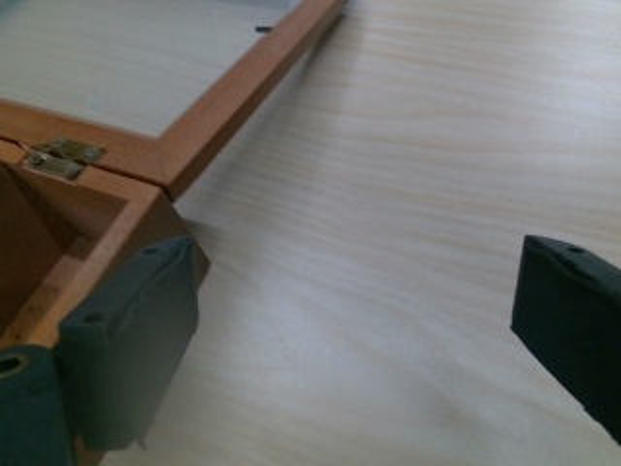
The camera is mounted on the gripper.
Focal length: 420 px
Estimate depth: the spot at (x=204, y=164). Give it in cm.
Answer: approximately 14.8 cm
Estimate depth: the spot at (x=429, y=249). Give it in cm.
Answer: approximately 16.5 cm
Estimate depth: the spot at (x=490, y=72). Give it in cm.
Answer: approximately 21.3 cm
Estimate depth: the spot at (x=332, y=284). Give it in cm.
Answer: approximately 16.2 cm
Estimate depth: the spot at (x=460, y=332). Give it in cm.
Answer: approximately 14.7 cm
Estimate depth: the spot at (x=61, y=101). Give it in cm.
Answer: approximately 23.8 cm
